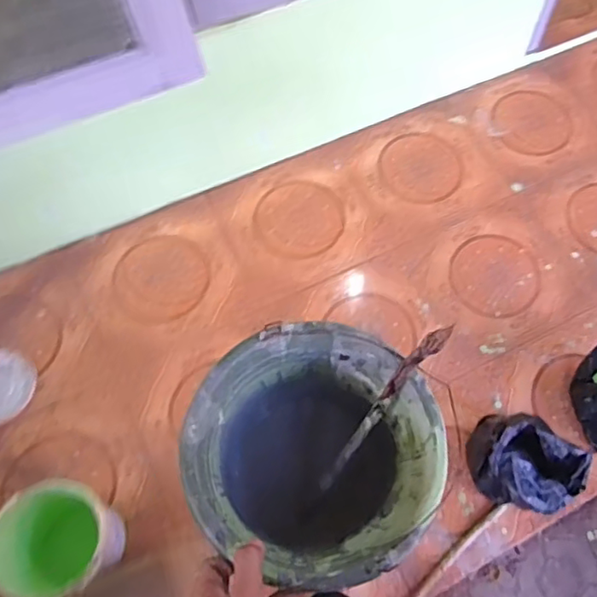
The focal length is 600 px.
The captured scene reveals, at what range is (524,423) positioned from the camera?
3.952 ft

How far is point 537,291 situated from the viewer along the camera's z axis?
153.4 cm

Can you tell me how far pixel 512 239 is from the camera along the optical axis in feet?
5.28

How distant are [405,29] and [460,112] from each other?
0.943 feet

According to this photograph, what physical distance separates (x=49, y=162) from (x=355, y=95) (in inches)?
34.08

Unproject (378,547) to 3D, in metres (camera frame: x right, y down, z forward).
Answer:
(0.076, 0.235, 0.553)

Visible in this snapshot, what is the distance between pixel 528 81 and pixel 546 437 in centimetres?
117.7

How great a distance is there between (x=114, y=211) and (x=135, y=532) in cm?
90.2

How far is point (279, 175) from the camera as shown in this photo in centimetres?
175.8

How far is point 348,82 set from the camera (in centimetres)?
171.3

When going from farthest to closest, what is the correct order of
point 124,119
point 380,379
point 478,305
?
point 124,119 → point 478,305 → point 380,379

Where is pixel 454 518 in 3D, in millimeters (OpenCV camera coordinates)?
(360, 504, 1324)

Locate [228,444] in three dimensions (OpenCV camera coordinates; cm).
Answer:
(-7.3, 15.7, 64.9)

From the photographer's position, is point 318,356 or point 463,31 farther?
point 463,31

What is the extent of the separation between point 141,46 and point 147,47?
0.01 m

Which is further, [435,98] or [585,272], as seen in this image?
[435,98]

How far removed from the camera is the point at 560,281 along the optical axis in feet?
5.05

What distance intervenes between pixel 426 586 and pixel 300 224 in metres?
0.96

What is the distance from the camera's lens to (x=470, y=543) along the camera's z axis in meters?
1.31

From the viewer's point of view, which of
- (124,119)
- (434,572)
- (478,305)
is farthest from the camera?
(124,119)

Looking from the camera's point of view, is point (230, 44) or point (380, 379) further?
point (230, 44)

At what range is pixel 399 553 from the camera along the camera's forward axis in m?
0.53

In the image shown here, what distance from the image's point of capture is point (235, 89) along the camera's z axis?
1661mm
